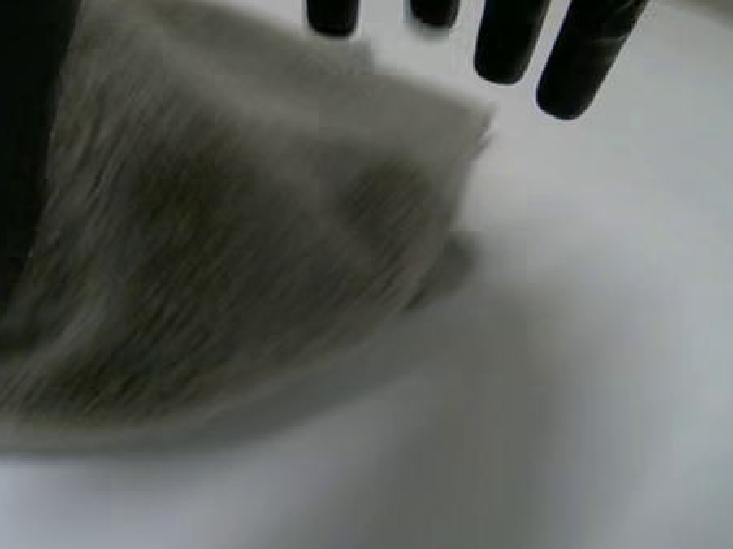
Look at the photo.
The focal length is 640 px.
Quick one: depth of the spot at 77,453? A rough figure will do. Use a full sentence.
The camera sees the spot at 77,453 at a depth of 234mm.
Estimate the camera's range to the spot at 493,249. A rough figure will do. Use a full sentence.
The spot at 493,249 is at a depth of 327mm.
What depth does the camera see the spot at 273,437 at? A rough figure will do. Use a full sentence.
Relative to the camera, the spot at 273,437 sits at a depth of 251mm.
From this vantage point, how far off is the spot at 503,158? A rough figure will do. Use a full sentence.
Measured from the camera, the spot at 503,158 is 370mm away.
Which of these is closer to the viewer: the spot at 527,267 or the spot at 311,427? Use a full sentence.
In the depth comparison of the spot at 527,267 and the spot at 311,427, the closer one is the spot at 311,427.
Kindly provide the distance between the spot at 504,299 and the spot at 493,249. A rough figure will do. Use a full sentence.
The spot at 504,299 and the spot at 493,249 sit about 30mm from each other.
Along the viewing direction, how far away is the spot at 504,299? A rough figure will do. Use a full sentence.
The range from the camera to the spot at 504,299 is 309mm.
